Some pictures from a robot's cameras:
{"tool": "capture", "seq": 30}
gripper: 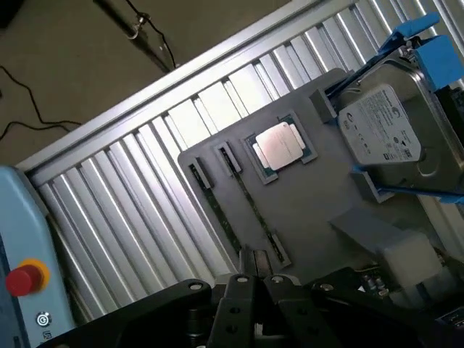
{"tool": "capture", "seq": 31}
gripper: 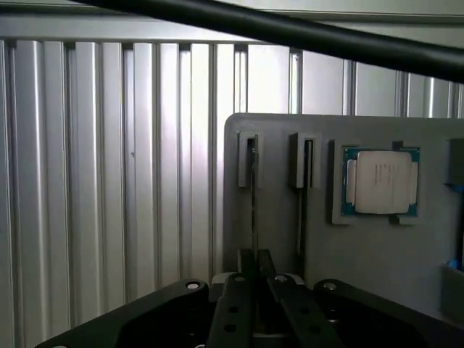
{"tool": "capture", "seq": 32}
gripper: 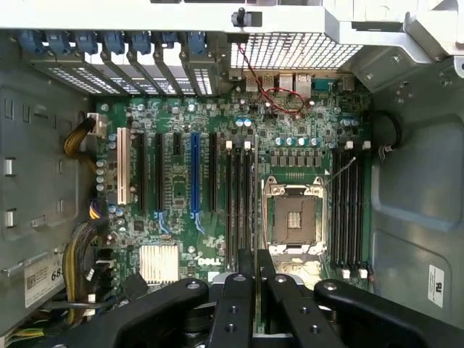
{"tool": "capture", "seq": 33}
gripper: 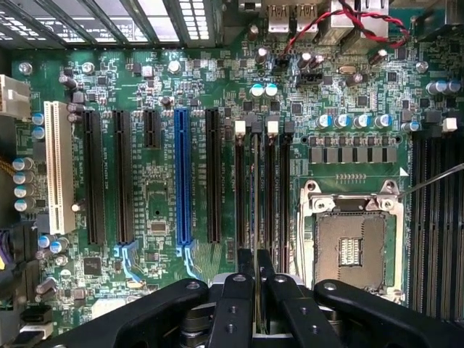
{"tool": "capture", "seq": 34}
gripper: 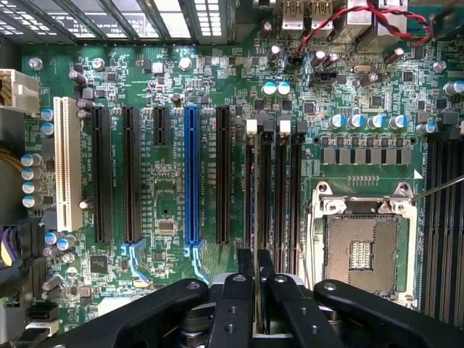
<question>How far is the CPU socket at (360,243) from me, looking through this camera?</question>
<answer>19.6 cm</answer>
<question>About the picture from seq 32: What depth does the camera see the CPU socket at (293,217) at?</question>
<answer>33.6 cm</answer>
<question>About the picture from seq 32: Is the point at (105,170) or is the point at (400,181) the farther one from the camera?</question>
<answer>the point at (105,170)</answer>
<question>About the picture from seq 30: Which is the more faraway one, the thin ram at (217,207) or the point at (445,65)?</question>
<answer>the thin ram at (217,207)</answer>
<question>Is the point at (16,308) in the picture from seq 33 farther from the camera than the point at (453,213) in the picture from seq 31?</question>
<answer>no</answer>
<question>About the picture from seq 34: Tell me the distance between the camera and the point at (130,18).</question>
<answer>15.8 cm</answer>
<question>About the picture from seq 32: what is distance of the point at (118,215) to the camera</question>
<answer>32.6 cm</answer>
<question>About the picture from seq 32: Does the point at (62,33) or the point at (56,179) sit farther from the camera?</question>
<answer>the point at (56,179)</answer>
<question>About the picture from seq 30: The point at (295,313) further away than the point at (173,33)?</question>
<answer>no</answer>
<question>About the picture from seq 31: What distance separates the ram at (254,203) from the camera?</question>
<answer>19.9 cm</answer>
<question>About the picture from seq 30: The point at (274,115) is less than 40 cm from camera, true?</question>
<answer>yes</answer>
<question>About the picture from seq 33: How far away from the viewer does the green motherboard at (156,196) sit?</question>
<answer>19.9 cm</answer>
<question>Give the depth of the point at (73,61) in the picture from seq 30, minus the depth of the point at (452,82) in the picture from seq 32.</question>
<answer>100.5 cm</answer>
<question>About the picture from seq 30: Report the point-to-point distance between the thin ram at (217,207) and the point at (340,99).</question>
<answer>16.7 cm</answer>
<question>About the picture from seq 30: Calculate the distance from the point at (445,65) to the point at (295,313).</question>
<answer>15.7 cm</answer>
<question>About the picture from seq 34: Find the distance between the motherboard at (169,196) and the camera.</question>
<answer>19.6 cm</answer>
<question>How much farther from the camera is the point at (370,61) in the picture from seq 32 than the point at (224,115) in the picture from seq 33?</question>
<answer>5.1 cm</answer>
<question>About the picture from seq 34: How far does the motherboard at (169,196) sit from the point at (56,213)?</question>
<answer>7.2 cm</answer>
